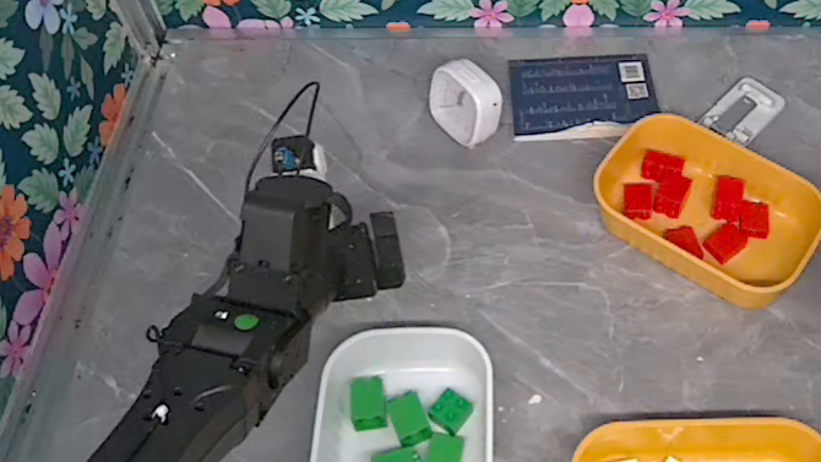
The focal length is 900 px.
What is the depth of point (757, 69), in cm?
119.5
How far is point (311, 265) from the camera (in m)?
0.663
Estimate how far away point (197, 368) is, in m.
0.562
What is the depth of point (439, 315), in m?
0.969
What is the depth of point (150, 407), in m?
0.536
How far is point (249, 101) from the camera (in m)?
1.153
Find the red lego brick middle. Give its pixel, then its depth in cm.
(728, 193), 103.5 cm
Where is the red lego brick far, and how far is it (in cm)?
(665, 172), 105.2 cm
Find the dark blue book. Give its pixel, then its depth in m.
(550, 98), 1.139 m
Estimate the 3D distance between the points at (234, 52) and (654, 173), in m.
0.591
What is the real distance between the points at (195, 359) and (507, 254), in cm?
47.9
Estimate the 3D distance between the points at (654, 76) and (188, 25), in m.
0.648
